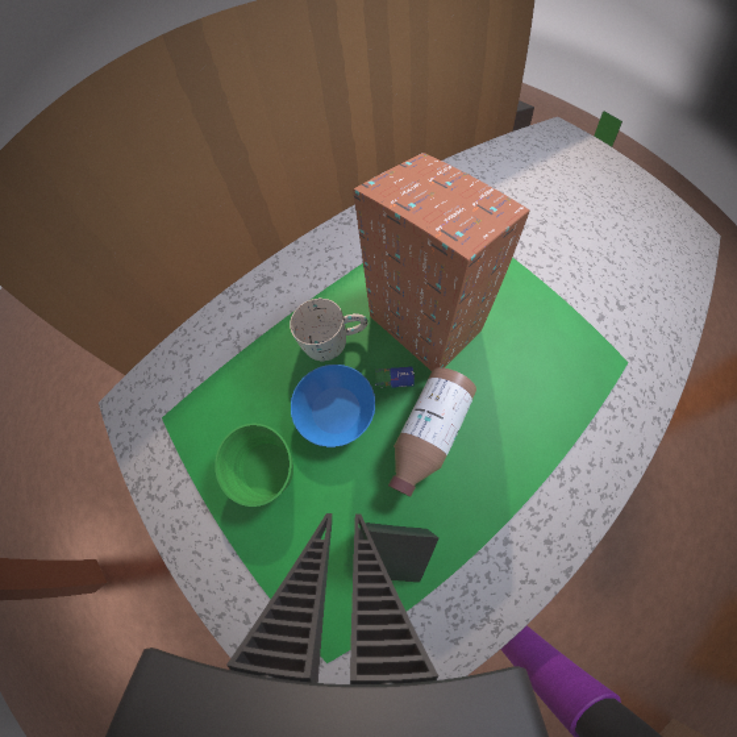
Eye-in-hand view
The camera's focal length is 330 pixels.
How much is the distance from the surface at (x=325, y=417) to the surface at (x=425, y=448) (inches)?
5.8 inches.
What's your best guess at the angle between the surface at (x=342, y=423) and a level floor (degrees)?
1°.
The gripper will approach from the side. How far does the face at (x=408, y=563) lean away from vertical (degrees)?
32°.
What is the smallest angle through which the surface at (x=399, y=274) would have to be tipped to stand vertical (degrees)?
0°.
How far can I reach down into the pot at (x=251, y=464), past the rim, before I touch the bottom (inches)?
2.0 inches.
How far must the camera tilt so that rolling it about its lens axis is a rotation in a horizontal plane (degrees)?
24°.
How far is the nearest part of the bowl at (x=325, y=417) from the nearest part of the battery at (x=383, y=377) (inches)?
0.5 inches.
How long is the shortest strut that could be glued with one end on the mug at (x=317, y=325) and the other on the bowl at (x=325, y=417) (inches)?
0.8 inches.
